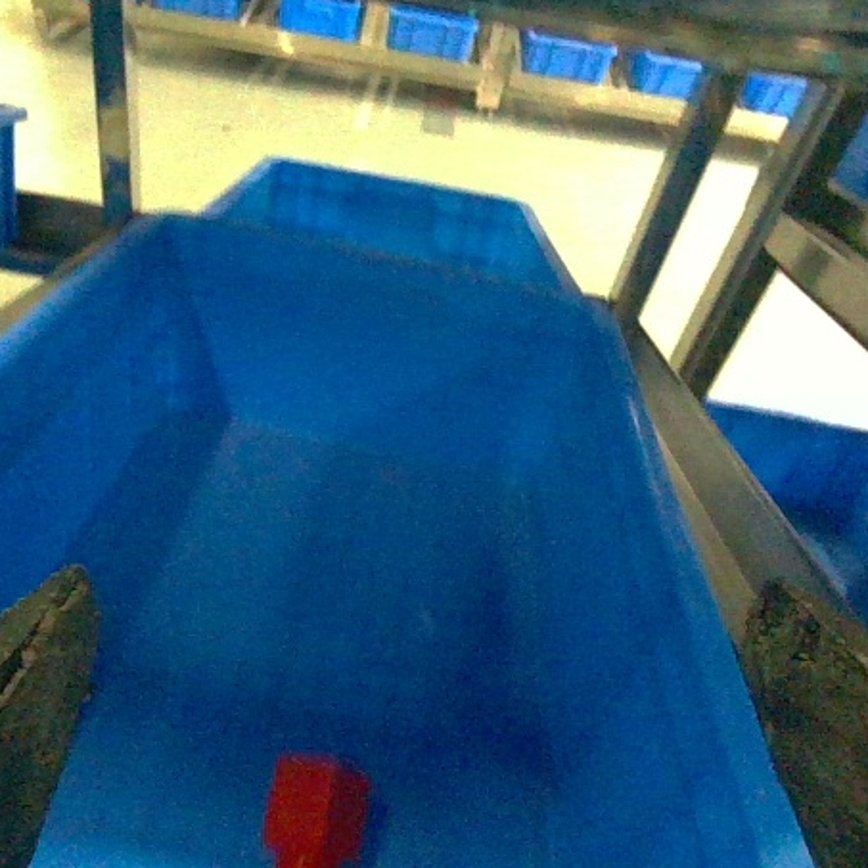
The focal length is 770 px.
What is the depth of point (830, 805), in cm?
8.4
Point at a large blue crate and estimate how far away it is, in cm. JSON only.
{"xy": [493, 236], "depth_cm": 92.3}
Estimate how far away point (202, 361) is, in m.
0.61
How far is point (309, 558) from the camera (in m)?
0.52
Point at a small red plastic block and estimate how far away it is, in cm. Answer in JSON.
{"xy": [319, 799], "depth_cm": 32.3}
